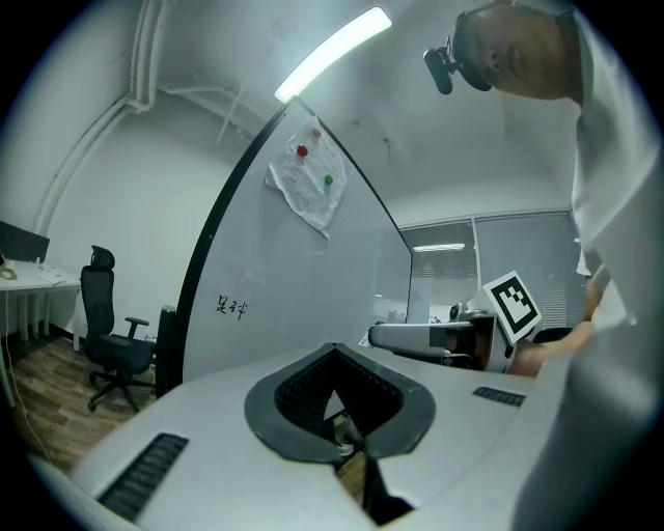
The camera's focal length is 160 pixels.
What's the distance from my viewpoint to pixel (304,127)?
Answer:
330 mm
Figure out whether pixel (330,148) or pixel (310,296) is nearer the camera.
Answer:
pixel (310,296)
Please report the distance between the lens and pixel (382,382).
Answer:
64 mm
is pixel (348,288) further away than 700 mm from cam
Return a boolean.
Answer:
false
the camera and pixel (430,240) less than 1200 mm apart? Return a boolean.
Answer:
false
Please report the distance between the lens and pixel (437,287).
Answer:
1537 mm
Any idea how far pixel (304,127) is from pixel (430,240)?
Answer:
1884 mm
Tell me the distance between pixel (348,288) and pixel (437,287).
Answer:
1555 mm
